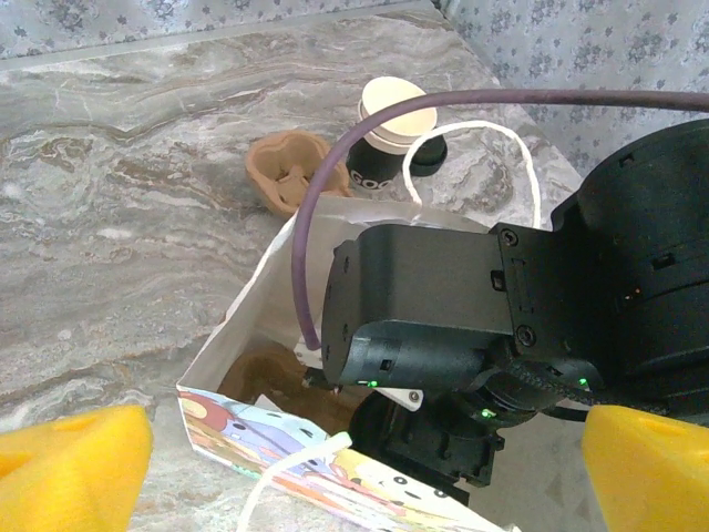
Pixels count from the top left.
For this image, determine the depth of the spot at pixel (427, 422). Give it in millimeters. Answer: About 248 mm from the camera.
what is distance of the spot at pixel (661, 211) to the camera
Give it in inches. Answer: I'd say 4.9 in.
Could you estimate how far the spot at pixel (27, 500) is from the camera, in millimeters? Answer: It's roughly 62 mm from the lens.
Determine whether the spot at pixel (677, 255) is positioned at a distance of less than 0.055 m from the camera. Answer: nope
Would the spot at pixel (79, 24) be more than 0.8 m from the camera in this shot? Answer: nope
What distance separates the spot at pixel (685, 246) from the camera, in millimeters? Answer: Looks like 117 mm.
